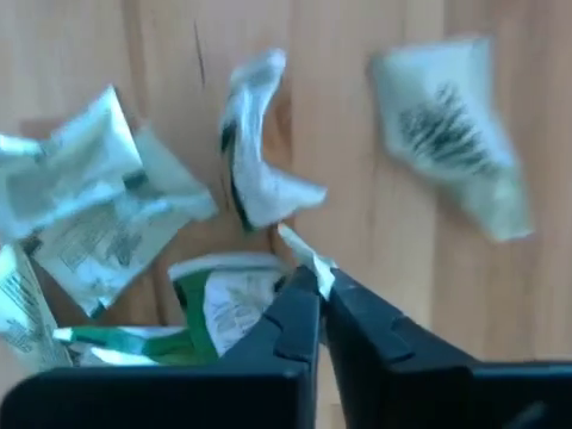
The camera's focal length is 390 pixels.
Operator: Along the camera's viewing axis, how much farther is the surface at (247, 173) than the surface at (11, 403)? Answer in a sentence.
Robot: The gap is 7.1 centimeters.
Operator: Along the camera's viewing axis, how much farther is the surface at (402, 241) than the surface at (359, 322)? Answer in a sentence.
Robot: The gap is 4.9 centimeters.
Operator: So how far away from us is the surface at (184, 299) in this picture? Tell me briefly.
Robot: 12.4 centimeters from the camera.
